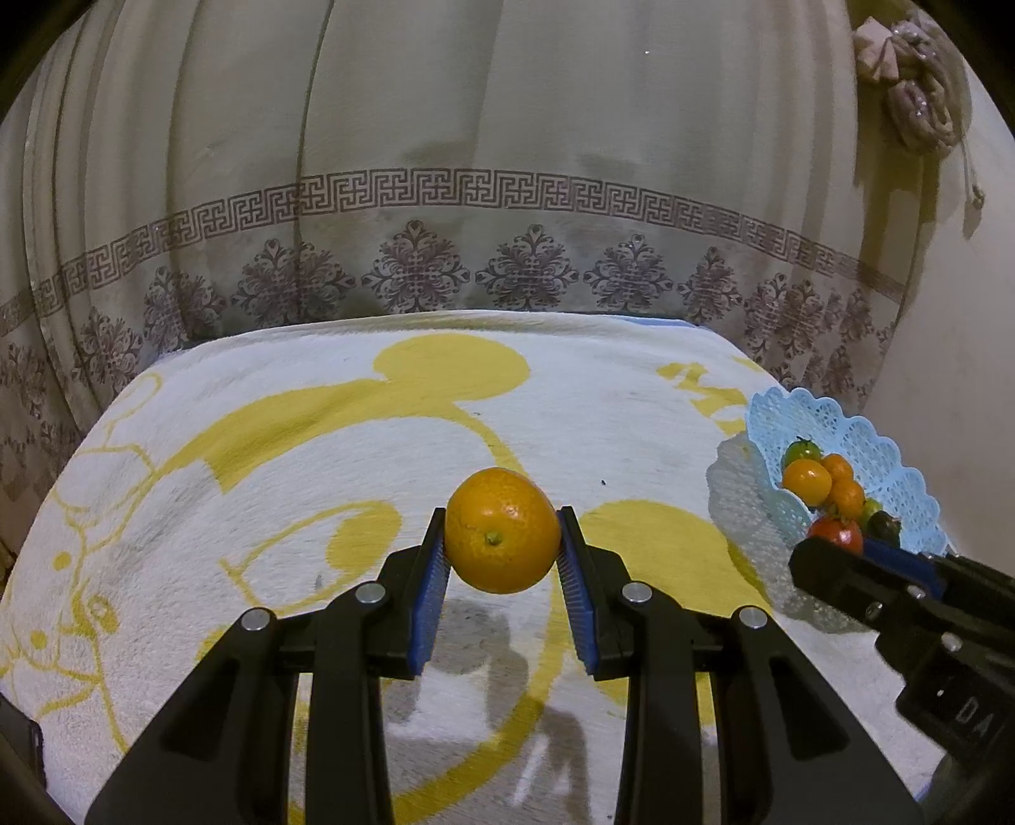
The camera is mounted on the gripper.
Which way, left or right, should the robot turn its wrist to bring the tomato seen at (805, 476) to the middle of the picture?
right
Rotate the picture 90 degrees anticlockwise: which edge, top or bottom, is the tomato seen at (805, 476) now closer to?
top
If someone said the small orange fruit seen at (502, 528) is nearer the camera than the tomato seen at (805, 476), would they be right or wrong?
right
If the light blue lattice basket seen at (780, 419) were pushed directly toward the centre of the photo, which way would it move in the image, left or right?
left
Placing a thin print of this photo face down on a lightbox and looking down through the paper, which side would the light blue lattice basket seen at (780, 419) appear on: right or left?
left
